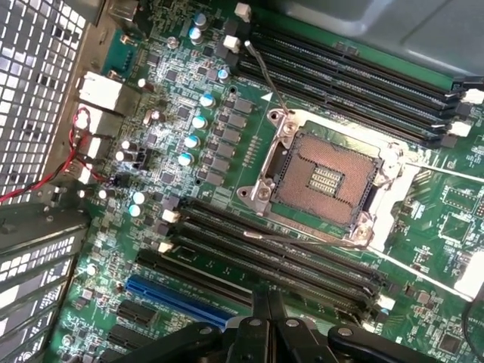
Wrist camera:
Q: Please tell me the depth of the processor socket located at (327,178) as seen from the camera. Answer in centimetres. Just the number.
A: 20.1
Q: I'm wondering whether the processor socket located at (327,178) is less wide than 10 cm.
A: Yes
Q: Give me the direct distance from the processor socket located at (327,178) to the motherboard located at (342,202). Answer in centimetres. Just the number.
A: 1.9
